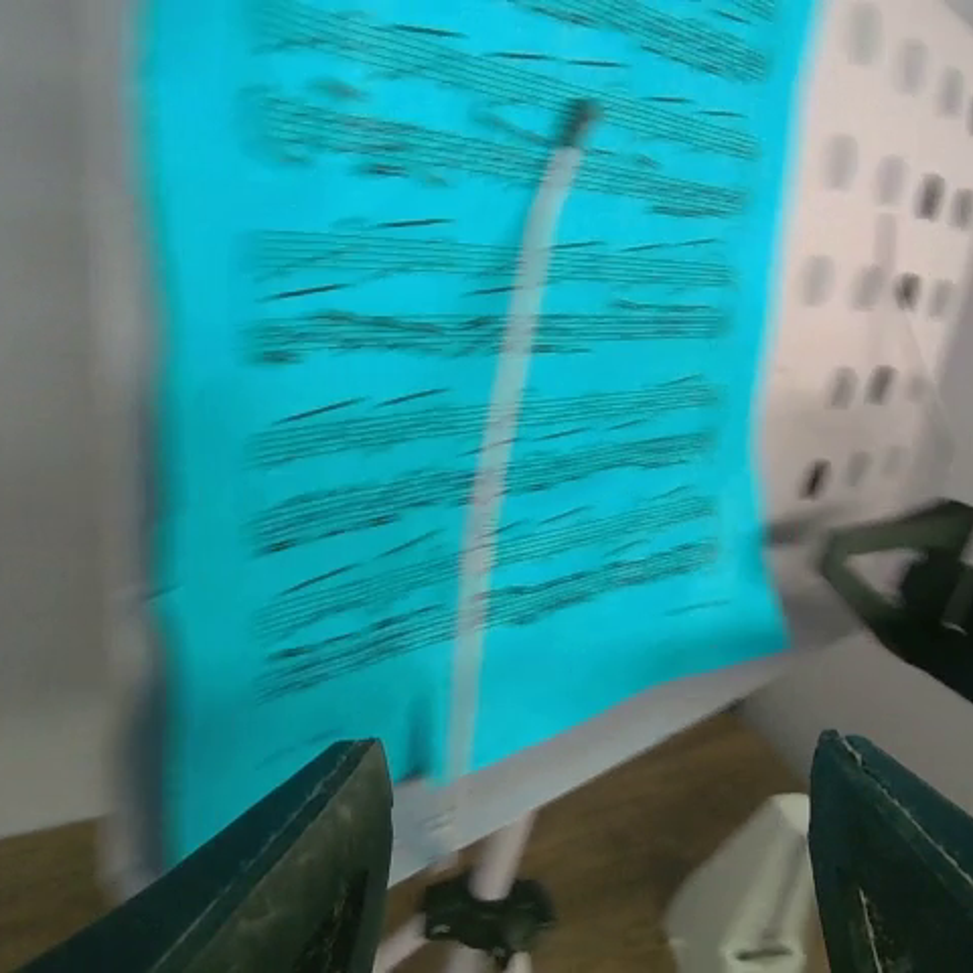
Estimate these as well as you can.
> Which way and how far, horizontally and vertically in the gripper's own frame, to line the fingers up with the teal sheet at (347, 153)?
It's 49mm to the left and 67mm up.
